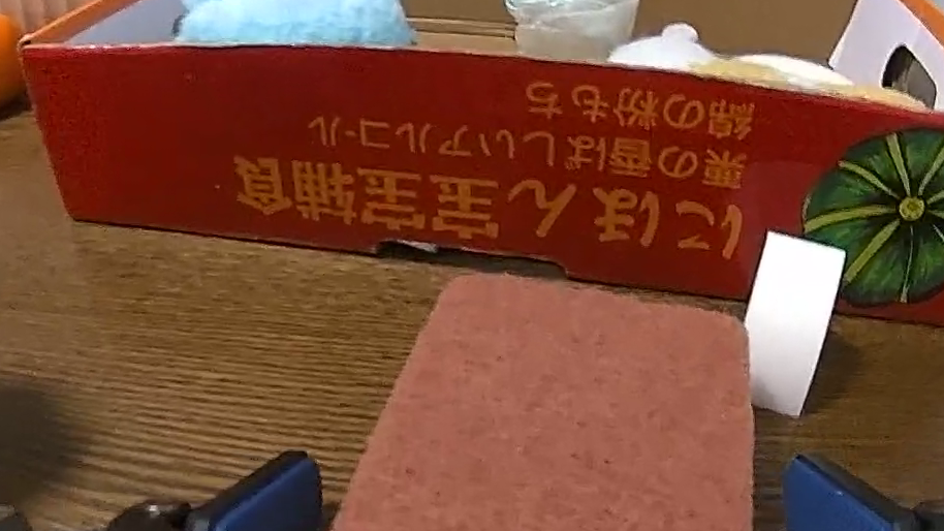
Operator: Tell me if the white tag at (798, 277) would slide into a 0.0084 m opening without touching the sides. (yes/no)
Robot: no
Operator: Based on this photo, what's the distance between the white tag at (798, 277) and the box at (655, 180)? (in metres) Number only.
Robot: 0.047
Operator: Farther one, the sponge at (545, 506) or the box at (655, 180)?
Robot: box
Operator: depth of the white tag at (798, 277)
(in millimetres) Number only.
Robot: 181
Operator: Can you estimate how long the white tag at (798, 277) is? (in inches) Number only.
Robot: 1.7
